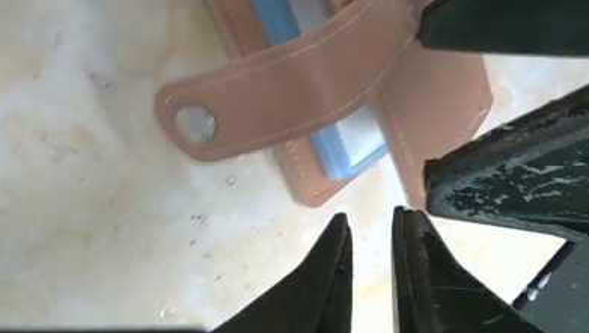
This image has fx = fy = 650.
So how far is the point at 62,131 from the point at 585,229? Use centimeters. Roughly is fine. Around 12cm.
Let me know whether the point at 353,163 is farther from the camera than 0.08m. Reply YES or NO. YES
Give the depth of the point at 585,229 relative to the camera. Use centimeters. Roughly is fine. It's about 13cm away.
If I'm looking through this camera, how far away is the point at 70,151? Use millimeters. 167mm.
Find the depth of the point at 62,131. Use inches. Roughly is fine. Roughly 6in.
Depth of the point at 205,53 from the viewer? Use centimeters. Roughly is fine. About 18cm from the camera.
